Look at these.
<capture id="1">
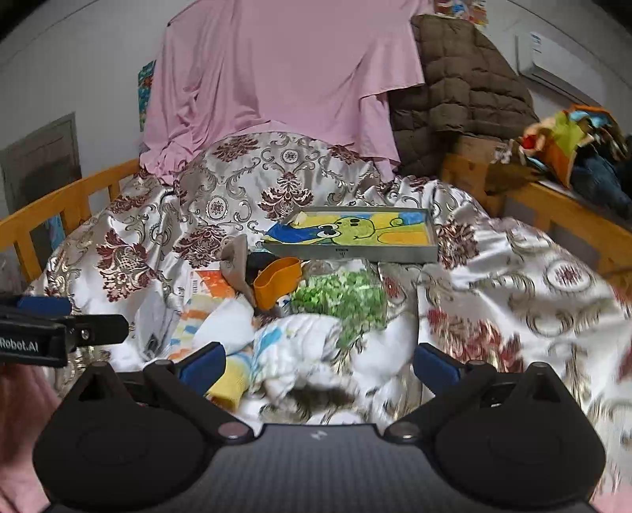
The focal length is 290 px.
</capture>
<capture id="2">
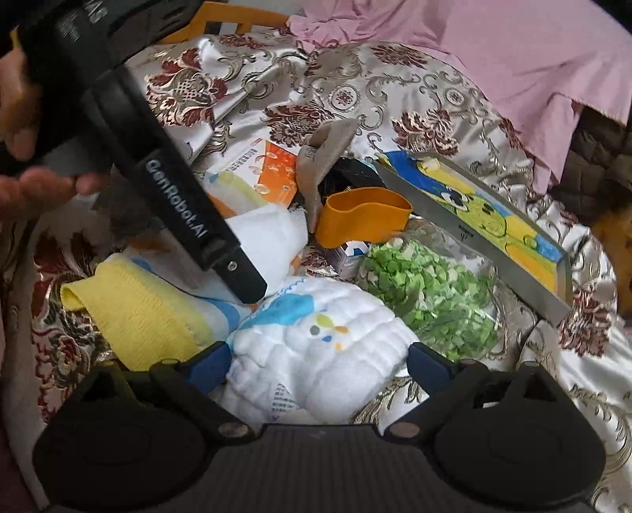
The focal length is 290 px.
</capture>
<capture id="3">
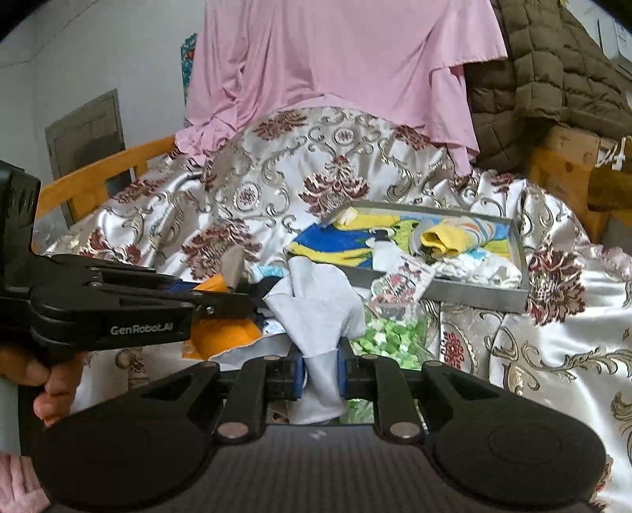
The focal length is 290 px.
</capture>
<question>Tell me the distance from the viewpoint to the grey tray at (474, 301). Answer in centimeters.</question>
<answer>approximately 32.2 cm</answer>
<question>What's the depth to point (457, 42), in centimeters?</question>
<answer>approximately 55.2 cm</answer>
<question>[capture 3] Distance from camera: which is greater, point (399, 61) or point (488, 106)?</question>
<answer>point (399, 61)</answer>
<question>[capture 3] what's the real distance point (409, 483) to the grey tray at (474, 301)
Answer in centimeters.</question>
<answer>approximately 33.1 cm</answer>
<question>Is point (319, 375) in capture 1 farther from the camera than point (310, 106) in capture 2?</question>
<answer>nope</answer>
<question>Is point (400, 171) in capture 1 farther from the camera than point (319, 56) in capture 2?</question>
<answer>yep</answer>
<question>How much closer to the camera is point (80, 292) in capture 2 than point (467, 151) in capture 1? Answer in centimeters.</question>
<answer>63.3 cm</answer>
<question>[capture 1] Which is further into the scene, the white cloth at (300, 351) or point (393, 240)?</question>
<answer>point (393, 240)</answer>
